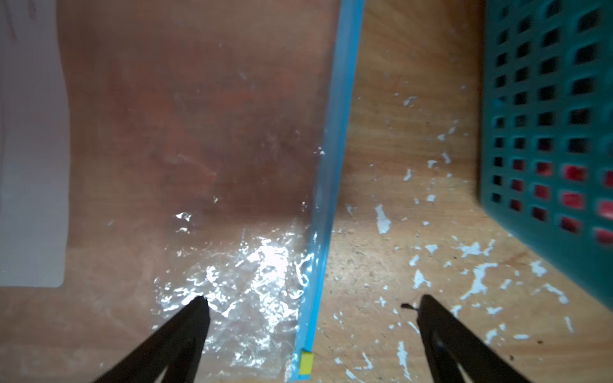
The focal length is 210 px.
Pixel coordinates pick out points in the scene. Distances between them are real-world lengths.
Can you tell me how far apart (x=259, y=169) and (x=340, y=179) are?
5.2 cm

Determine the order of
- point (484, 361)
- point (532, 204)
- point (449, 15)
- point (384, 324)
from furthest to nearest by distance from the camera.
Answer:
point (384, 324)
point (449, 15)
point (532, 204)
point (484, 361)

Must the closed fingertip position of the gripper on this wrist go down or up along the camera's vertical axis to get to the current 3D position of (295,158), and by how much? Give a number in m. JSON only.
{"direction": "up", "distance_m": 0.066}

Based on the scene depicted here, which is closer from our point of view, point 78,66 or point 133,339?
point 78,66

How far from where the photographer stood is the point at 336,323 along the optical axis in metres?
0.16

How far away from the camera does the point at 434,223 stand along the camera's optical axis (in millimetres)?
155

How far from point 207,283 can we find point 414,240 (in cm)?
14.4

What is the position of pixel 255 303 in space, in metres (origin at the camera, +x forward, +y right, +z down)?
(0.146, -0.038, 0.076)

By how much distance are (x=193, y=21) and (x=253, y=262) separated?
135 mm

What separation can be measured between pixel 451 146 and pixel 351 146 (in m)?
0.07

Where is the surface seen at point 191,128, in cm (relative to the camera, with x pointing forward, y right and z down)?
(12.3, -6.9, -3.0)

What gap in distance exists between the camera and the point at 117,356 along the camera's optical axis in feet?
0.46

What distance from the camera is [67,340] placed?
0.13 metres

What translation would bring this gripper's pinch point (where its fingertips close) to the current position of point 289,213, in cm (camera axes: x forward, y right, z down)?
(4.5, -1.3, -3.3)

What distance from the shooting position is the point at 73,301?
5.11 inches

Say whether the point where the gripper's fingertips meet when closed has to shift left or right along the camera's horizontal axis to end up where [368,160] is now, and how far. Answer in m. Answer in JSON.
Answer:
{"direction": "right", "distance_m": 0.038}

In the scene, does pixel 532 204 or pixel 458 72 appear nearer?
pixel 532 204

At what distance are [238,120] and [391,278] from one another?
14.6 cm

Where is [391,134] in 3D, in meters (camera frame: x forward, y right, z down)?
(0.140, 0.052, -0.030)

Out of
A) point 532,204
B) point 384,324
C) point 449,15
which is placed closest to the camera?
point 532,204

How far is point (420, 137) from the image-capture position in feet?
0.47

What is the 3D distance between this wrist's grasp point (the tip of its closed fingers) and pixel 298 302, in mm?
63

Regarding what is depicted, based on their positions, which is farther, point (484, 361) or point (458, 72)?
point (458, 72)

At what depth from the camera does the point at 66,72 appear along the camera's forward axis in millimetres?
111

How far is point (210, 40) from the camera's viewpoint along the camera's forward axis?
11.7 centimetres

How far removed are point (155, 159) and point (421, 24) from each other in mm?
176

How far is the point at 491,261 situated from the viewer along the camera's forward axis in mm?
167
